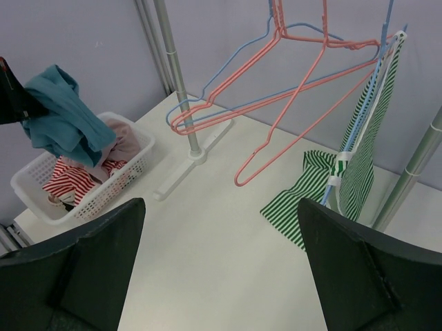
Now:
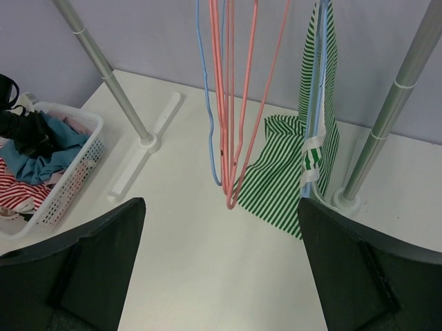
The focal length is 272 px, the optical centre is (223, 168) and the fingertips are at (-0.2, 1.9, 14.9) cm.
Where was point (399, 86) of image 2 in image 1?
[434, 128]
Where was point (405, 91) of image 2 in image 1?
[439, 134]
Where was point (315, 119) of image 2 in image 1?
[352, 140]
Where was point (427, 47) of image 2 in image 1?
out of view
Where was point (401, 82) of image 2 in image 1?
[436, 125]
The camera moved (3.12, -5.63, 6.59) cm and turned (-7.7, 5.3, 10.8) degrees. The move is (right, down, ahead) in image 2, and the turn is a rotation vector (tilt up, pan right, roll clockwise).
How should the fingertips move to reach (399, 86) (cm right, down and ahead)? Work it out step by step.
Match in image 1: (434, 128)
Lens distortion: small
Without the rotation = (434, 128) rotated by (7.7, -5.3, -10.8) degrees = (389, 58)
Disparity in y = 58 − 86 = -28 px
Pixels from centre = 58 − 168 = -110 px
Depth = (focal length × move down − pixels from centre × move ahead) ÷ disparity = (272 × (-5.63) − (-110) × 6.59) ÷ (-28) = (-1531.36 − (-724.9)) ÷ (-28) = -806.46 ÷ (-28) = 28.8 cm
Right of the camera ≈ 18.9 cm
Down from the camera ≈ -8.8 cm
From the fingertips = (right, down, depth) − fingertips = (18.9, -8.8, 28.8) − (-0.2, 1.9, 14.9) = (19.1, -10.7, 13.9) cm
Would the fingertips close on that exact spot? no
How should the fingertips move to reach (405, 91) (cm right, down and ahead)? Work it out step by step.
Match in image 1: (439, 134)
Lens distortion: small
Without the rotation = (439, 134) rotated by (7.7, -5.3, -10.8) degrees = (394, 63)
Disparity in y = 63 − 91 = -28 px
Pixels from centre = 63 − 168 = -105 px
Depth = (focal length × move down − pixels from centre × move ahead) ÷ disparity = (272 × (-5.63) − (-105) × 6.59) ÷ (-28) = (-1531.36 − (-691.95)) ÷ (-28) = -839.41 ÷ (-28) = 30.0 cm
Right of the camera ≈ 20.5 cm
Down from the camera ≈ -8.6 cm
From the fingertips = (right, down, depth) − fingertips = (20.5, -8.6, 30.0) − (-0.2, 1.9, 14.9) = (20.7, -10.5, 15.1) cm
Would the fingertips close on that exact spot? no
